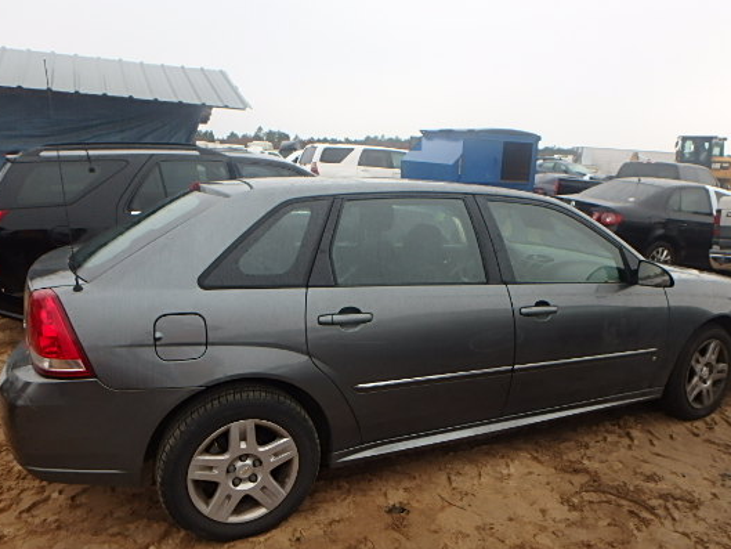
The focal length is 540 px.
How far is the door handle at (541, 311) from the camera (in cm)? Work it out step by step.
Endpoints: (519, 309), (558, 309)
Actual size ≈ 19.2 cm
Size in pixels = 558 - 519 = 39 px
Distance = focal length × actual size / size in pixels = 540 × 19.2 / 39 = 265.8 cm
